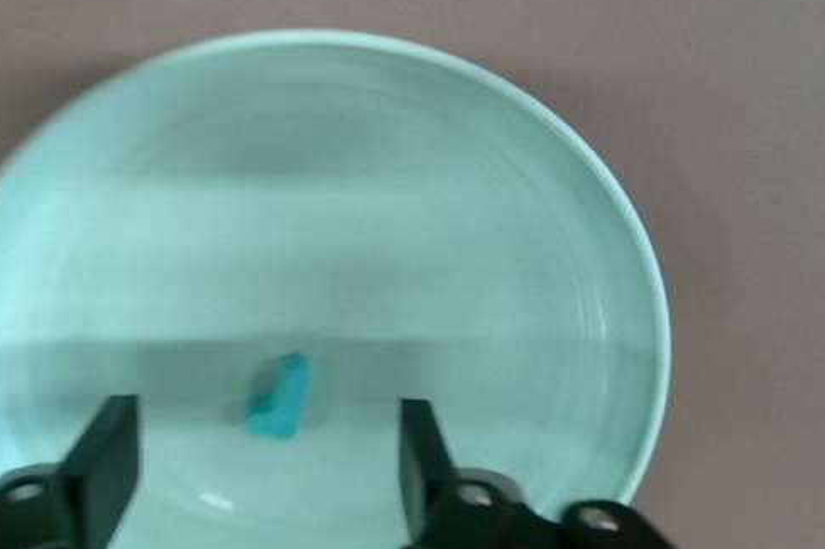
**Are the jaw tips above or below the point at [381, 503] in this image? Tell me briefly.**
The jaw tips appear above the point at [381, 503] in the image.

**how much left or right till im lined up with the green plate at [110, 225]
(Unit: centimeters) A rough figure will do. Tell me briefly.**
5 centimeters left, roughly.

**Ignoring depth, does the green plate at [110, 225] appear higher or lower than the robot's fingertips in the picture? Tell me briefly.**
In the picture, the green plate at [110, 225] appears higher than the robot's fingertips.

